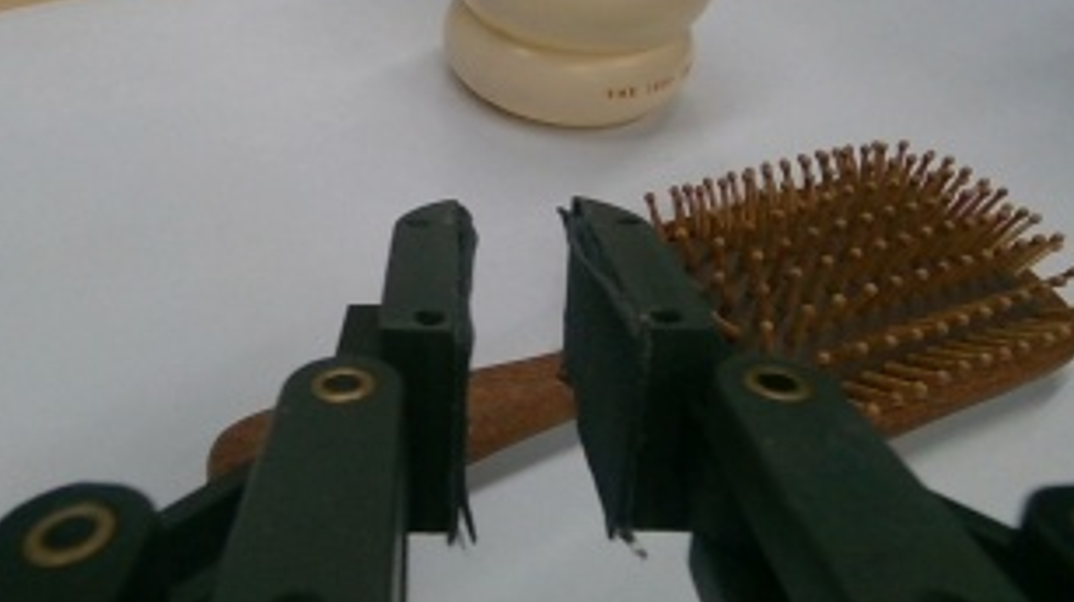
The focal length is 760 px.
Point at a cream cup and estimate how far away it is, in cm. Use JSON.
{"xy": [564, 89], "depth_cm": 28.0}
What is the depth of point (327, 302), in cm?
22.3
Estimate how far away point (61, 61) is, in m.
0.32
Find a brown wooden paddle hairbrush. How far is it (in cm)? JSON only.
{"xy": [862, 253], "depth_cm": 20.8}
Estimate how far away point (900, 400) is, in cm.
18.3
